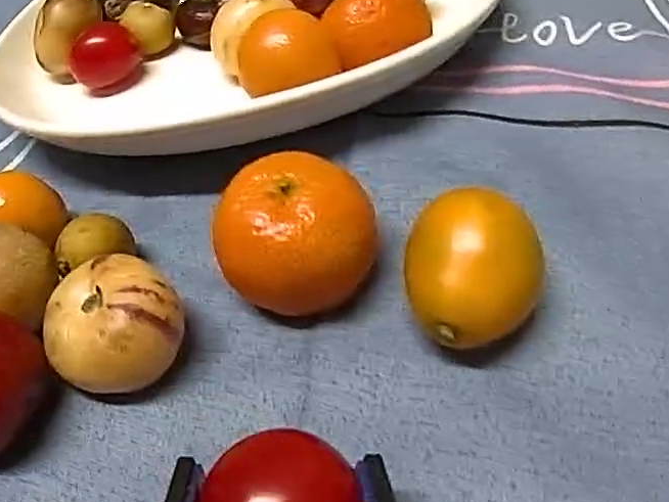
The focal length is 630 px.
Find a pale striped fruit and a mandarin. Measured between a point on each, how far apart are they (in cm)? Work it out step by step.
Pale striped fruit: at (114, 335), depth ~ 15.5 cm
Mandarin: at (295, 233), depth ~ 15.7 cm
Gap across the image ~ 5.2 cm
Depth gap = 15.7 - 15.5 = 0.2 cm
Distance = sqrt(gap across the image**2 + depth gap**2) = sqrt(5.2**2 + 0.2**2) = 5.2 cm
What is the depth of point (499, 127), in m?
0.209
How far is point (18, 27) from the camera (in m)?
0.298
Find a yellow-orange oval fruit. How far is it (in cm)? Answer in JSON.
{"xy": [474, 266], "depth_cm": 13.8}
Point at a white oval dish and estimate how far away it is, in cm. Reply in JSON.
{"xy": [190, 131], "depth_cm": 19.5}
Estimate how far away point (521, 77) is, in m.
0.224
